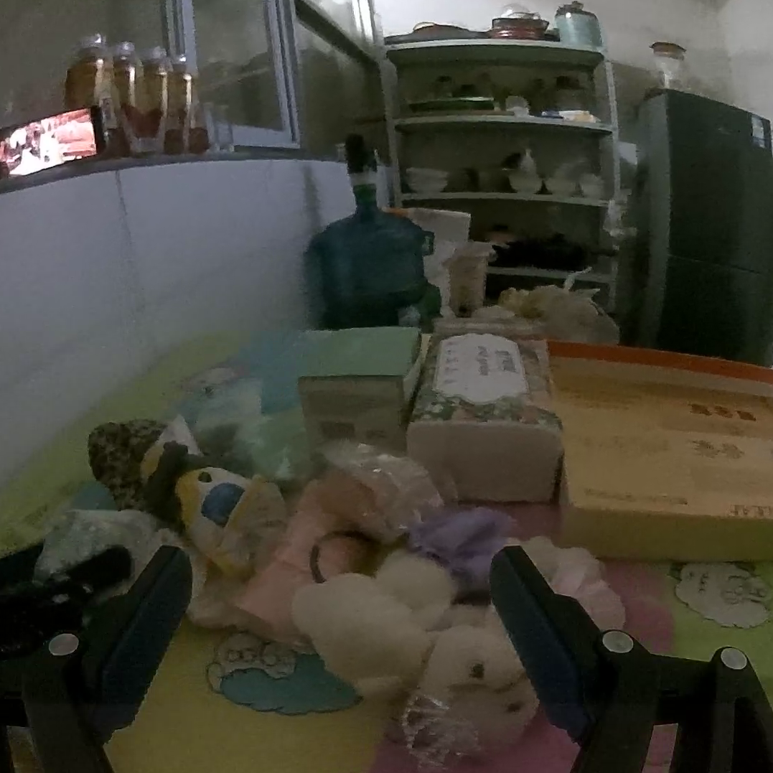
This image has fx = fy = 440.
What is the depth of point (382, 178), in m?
1.65
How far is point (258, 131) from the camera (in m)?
0.89
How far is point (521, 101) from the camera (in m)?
1.51
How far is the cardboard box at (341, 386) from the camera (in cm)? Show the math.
Physical size ≈ 7.0 cm
Edge pixels: (298, 385), (414, 390)
Size in the image = √((414 − 298)² + (390 − 385)²) = 116 px
Depth = focal length × physical size ÷ size in the image = 440 × 7.0 ÷ 116 = 26.6 cm
